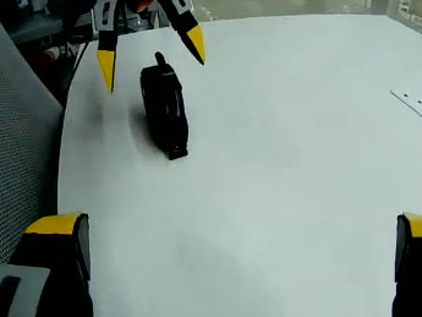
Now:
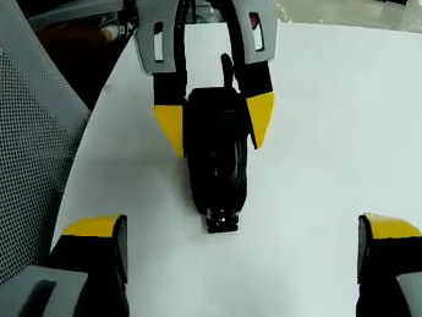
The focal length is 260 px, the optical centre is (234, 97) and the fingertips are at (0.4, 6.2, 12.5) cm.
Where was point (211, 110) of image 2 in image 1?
[154, 78]
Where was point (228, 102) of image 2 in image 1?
[166, 70]
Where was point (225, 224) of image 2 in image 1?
[179, 151]
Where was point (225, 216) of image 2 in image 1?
[178, 144]
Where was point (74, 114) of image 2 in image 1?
[50, 113]
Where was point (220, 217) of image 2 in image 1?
[175, 145]
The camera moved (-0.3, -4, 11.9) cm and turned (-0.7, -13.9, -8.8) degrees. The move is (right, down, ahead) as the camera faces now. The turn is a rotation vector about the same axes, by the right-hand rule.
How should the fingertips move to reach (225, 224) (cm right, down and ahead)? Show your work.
In image 1: (179, 151)
Lens distortion: too large to triangulate
Estimated depth ≈ 18.9 cm
Right of the camera ≈ -0.7 cm
Down from the camera ≈ 10.1 cm
From the fingertips = (right, down, depth) - fingertips = (-0.7, 10.1, 18.9) - (0.4, 6.2, 12.5) = (-1.1, 3.9, 6.4) cm
Is that point where the fingertips would close? no
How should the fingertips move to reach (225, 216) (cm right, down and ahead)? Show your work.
In image 1: (178, 144)
Lens distortion: too large to triangulate
Estimated depth ≈ 19.1 cm
Right of the camera ≈ -0.7 cm
Down from the camera ≈ 9.4 cm
From the fingertips = (right, down, depth) - fingertips = (-0.7, 9.4, 19.1) - (0.4, 6.2, 12.5) = (-1.1, 3.2, 6.6) cm
Is that point where the fingertips would close? no
